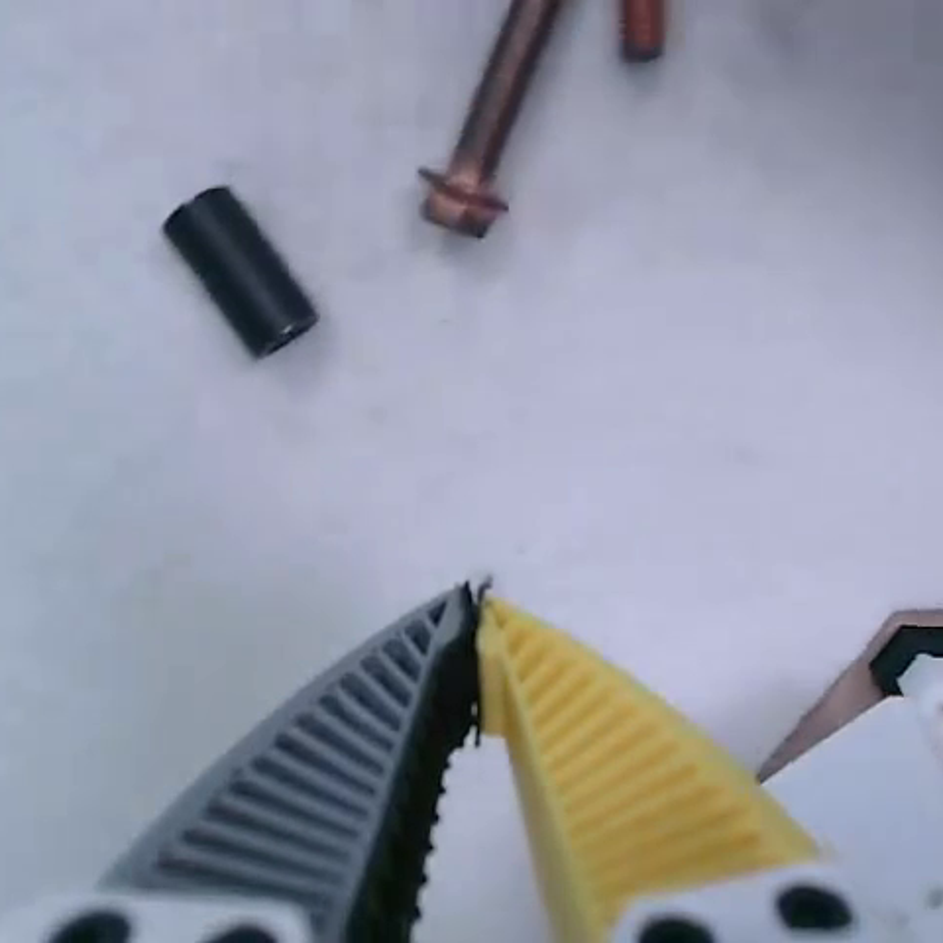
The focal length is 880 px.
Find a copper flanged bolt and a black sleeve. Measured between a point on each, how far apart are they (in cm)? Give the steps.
Copper flanged bolt: at (492, 120), depth ≈ 18.2 cm
Black sleeve: at (240, 270), depth ≈ 19.4 cm
Difference in the image plane ≈ 6.2 cm
Depth difference = 19.4 - 18.2 = 1.2 cm
Distance = √(difference in the image plane² + depth difference²) = √(6.2² + 1.2²) = 6.3 cm
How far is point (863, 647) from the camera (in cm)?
21.0
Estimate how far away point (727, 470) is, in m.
0.204
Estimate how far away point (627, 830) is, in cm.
8.7
